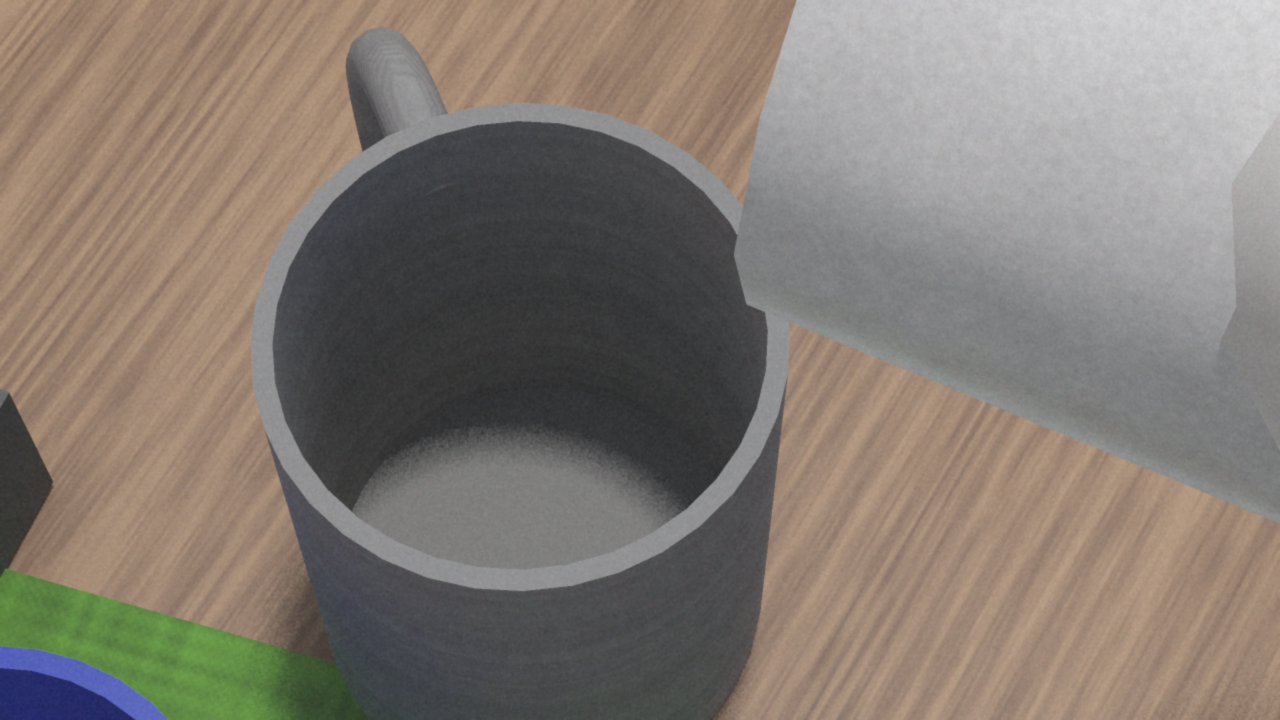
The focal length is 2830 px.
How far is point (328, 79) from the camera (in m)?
0.52
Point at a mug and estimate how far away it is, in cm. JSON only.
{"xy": [520, 410], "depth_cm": 48.2}
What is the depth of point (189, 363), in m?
0.49
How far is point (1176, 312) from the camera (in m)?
0.20
